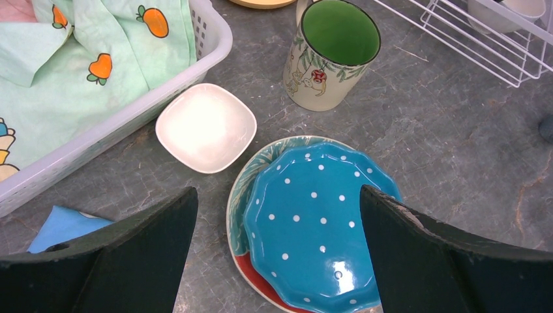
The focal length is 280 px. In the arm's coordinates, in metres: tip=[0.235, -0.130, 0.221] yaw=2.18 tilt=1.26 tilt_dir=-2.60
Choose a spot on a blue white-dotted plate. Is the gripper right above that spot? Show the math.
Blue white-dotted plate: pixel (302, 218)
Spot straight below the gripper: (249, 231)
Gap right in the image ≈ 0.064 m
Gap up in the image ≈ 0.016 m
Image right, in the arm's axes = (cos(yaw), sin(yaw)) = (cos(2.18), sin(2.18)) = (-0.572, 0.820)
Image up, in the arm's axes = (-sin(yaw), cos(yaw)) = (-0.820, -0.572)
Move = gap right × image right + gap up × image up = 0.064 × (-0.572, 0.820) + 0.016 × (-0.820, -0.572) = (-0.050, 0.043) m
Target = tip + move = (0.235, -0.130) + (-0.050, 0.043) = (0.185, -0.087) m
Distance to move = √((-0.050)² + 0.043²) = 0.066 m
Lined up (within 0.02 m)? 0.066 ≥ 0.02, so no
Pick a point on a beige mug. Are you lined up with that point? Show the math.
Beige mug: pixel (334, 48)
Spot straight below the gripper: (249, 231)
Gap right in the image ≈ 0.112 m
Gap up in the image ≈ 0.252 m
Image right, in the arm's axes = (cos(yaw), sin(yaw)) = (cos(2.18), sin(2.18)) = (-0.572, 0.820)
Image up, in the arm's axes = (-sin(yaw), cos(yaw)) = (-0.820, -0.572)
Move = gap right × image right + gap up × image up = 0.112 × (-0.572, 0.820) + 0.252 × (-0.820, -0.572) = (-0.271, -0.052) m
Target = tip + move = (0.235, -0.130) + (-0.271, -0.052) = (-0.036, -0.182) m
Distance to move = √((-0.271)² + (-0.052)²) = 0.276 m
Lined up (within 0.02 m)? 0.276 ≥ 0.02, so no
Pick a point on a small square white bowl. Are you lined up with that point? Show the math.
Small square white bowl: pixel (206, 124)
Spot straight below the gripper: (249, 231)
Gap right in the image ≈ -0.057 m
Gap up in the image ≈ 0.132 m
Image right, in the arm's axes = (cos(yaw), sin(yaw)) = (cos(2.18), sin(2.18)) = (-0.572, 0.820)
Image up, in the arm's axes = (-sin(yaw), cos(yaw)) = (-0.820, -0.572)
Move = gap right × image right + gap up × image up = -0.057 × (-0.572, 0.820) + 0.132 × (-0.820, -0.572) = (-0.076, -0.122) m
Target = tip + move = (0.235, -0.130) + (-0.076, -0.122) = (0.159, -0.252) m
Distance to move = √((-0.076)² + (-0.122)²) = 0.144 m
Lined up (within 0.02 m)? 0.144 ≥ 0.02, so no
